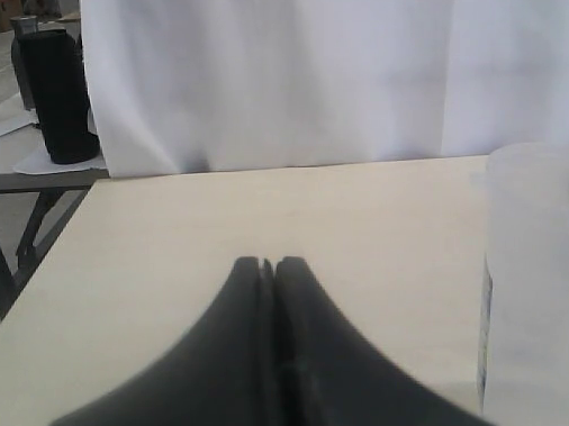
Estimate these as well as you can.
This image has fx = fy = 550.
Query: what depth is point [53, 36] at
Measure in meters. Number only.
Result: 0.738
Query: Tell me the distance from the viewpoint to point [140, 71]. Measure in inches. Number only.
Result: 25.9
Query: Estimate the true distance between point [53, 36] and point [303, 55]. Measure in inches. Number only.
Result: 13.9
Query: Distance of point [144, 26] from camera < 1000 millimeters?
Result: yep
